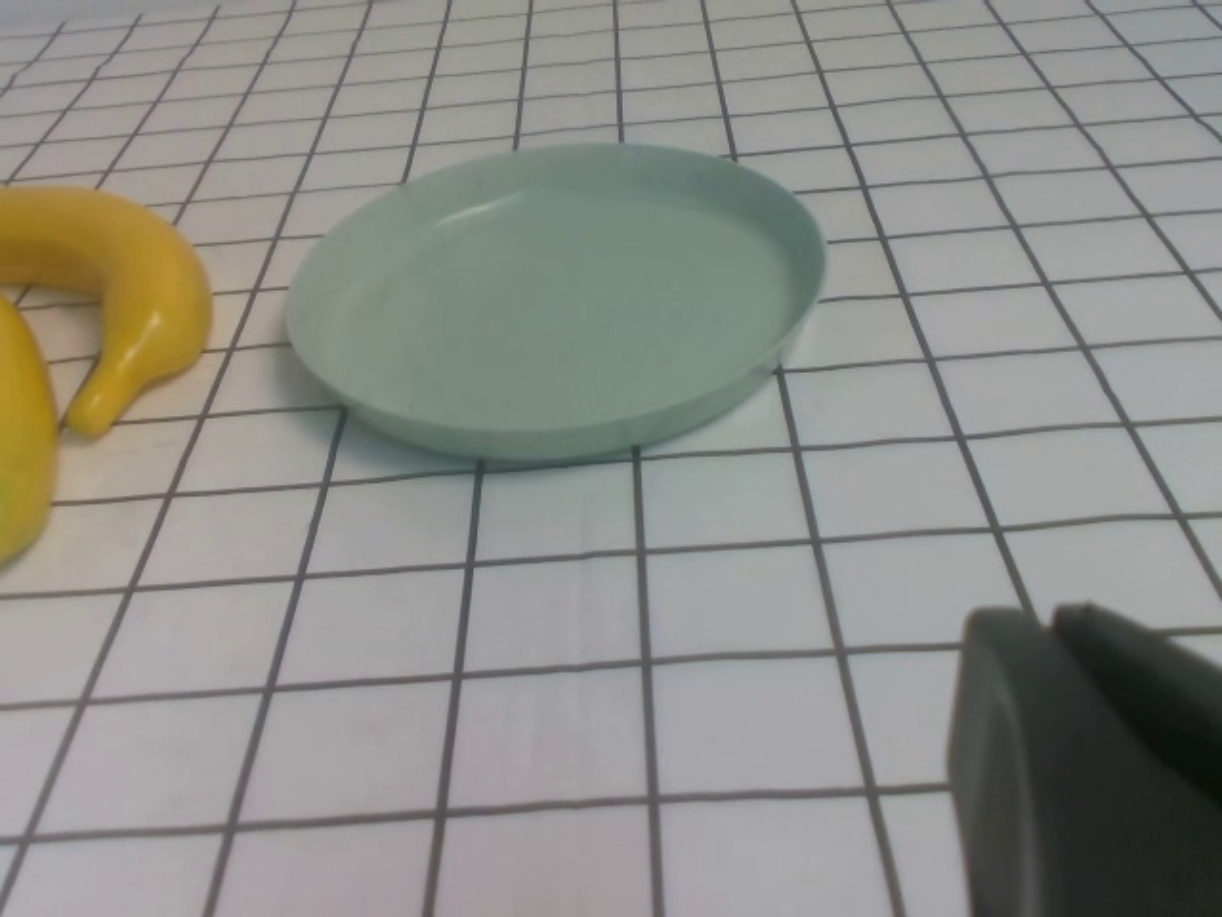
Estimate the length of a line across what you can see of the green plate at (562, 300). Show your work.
Actual size ≈ 18.4 cm
Edge pixels: (292, 341), (823, 265)
Size in the image = √((823 - 292)² + (341 - 265)²) = 536 px
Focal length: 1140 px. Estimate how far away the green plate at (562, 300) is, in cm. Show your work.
Distance = focal length × actual size / size in the image = 1140 × 18.4 / 536 = 39.1 cm
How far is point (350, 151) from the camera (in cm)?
55.4
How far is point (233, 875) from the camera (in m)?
0.249
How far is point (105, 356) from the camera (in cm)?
37.5
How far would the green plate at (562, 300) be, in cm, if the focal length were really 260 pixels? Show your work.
Distance = focal length × actual size / size in the image = 260 × 18.4 / 536 = 8.9 cm
